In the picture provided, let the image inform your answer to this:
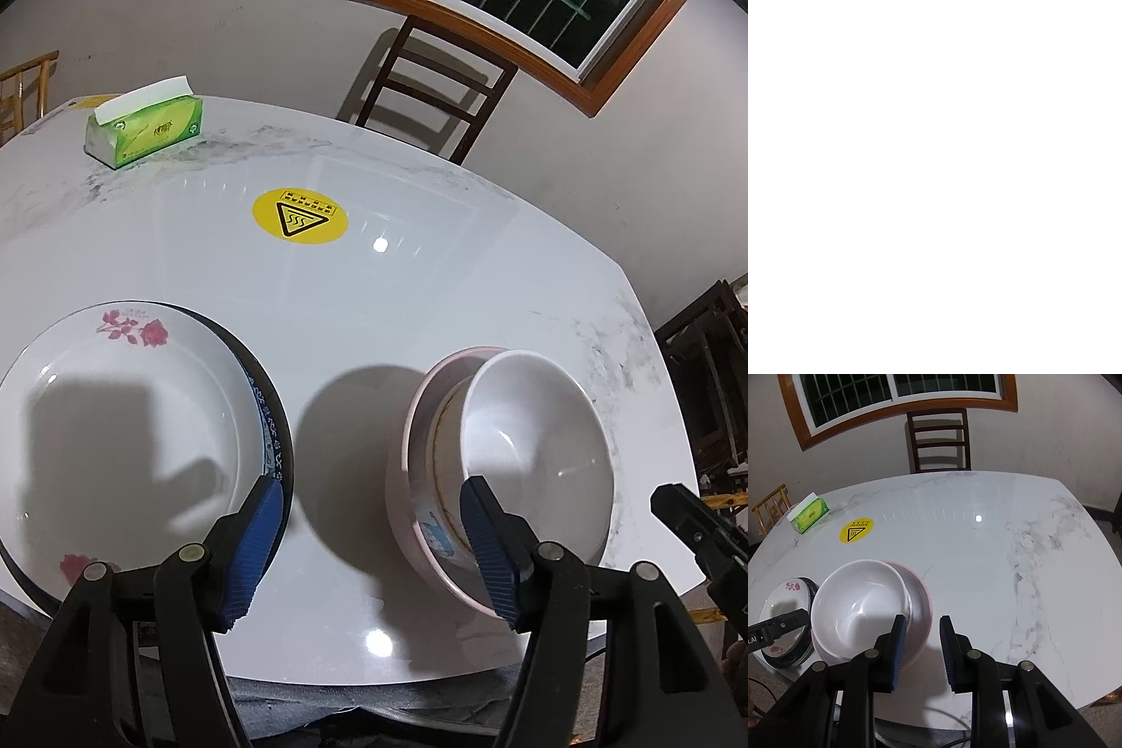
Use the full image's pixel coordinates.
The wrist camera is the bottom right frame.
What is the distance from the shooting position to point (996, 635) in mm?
220

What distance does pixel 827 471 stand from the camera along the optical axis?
1051 mm

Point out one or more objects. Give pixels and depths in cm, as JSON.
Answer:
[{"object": "tilted white bowl", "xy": [860, 604], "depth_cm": 21.0}, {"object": "pink bowl", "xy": [921, 601], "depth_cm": 17.8}]

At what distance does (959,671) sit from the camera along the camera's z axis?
0.07m

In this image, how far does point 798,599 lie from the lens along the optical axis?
0.27m

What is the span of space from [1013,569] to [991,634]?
12.4cm

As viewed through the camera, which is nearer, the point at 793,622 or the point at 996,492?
the point at 793,622

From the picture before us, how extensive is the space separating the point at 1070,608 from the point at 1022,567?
0.12 meters

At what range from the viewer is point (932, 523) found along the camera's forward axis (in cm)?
39.3

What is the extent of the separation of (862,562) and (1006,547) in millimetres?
260

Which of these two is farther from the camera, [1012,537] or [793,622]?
[1012,537]

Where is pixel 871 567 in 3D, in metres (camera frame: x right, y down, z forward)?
(-0.073, 0.008, 0.198)

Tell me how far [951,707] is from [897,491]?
1.861 feet

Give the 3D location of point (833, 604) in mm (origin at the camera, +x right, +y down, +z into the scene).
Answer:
(-123, 52, 185)

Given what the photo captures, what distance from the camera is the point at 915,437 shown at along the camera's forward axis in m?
0.87

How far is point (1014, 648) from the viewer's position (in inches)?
8.07

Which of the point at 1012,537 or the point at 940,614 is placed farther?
the point at 1012,537

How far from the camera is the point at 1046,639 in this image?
7.96 inches
